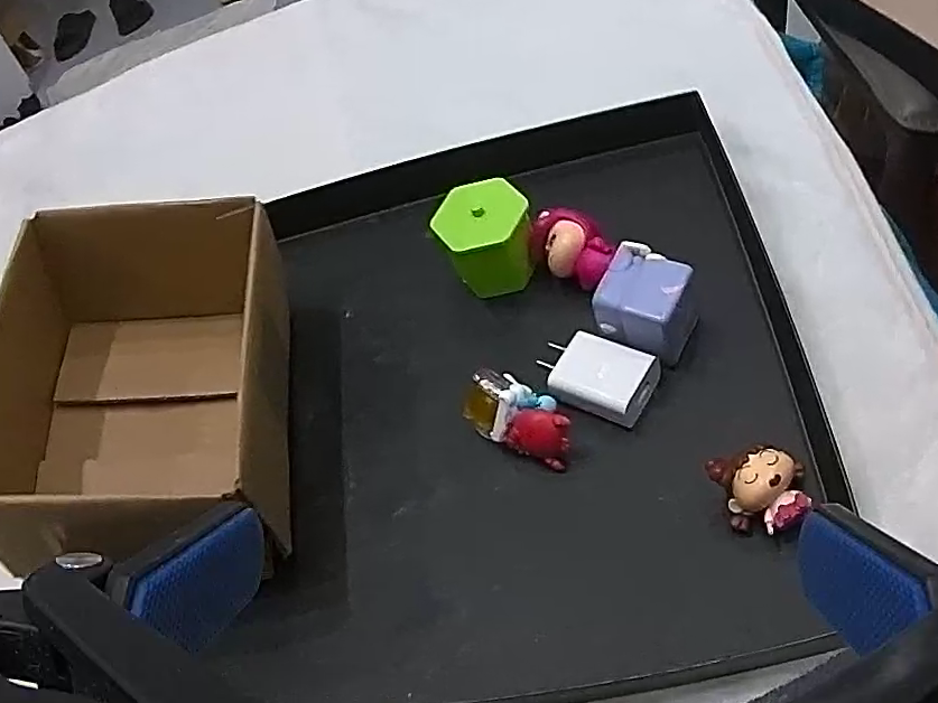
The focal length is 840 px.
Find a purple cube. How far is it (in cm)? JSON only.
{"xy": [644, 305], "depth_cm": 38.4}
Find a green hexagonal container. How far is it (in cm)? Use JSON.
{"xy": [482, 219], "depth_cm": 43.5}
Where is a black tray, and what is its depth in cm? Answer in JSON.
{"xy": [457, 578], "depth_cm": 36.2}
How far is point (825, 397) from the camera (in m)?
0.37
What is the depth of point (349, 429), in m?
0.43
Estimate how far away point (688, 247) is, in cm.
44.8
